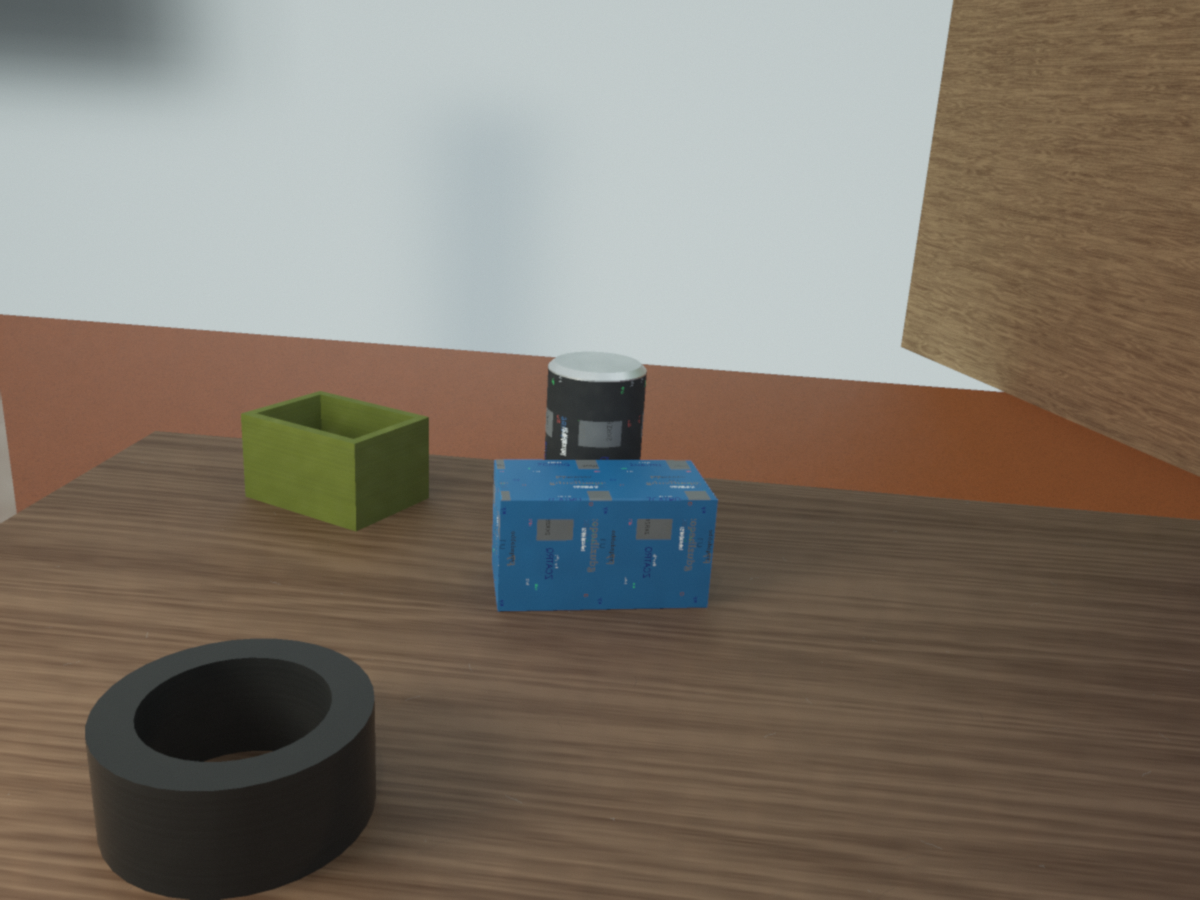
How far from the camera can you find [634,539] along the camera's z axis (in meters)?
0.611

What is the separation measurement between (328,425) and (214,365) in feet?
13.718

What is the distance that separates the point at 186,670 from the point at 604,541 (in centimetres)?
24.5

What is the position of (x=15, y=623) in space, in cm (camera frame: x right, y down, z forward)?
(-31.9, 9.5, 57.1)

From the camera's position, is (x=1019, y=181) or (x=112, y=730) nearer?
(x=112, y=730)

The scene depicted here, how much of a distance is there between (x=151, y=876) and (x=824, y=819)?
27.1 cm

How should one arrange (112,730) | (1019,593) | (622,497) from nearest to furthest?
(112,730) → (622,497) → (1019,593)

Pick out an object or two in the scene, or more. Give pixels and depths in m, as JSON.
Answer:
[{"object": "bin", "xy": [333, 462], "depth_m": 0.706}, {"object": "box", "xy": [601, 535], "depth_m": 0.607}]

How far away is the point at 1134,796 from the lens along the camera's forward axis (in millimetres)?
479

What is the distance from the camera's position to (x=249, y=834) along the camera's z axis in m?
0.383

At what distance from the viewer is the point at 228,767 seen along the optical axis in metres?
0.386

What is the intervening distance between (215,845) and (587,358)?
40.6 cm

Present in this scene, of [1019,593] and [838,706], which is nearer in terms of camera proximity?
[838,706]

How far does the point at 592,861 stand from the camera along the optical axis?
0.419m

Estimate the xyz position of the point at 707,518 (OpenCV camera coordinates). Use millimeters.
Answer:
(63, 40, 613)

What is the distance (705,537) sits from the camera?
2.025 ft

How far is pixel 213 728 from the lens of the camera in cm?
46.3

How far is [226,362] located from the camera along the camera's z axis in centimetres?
474.0
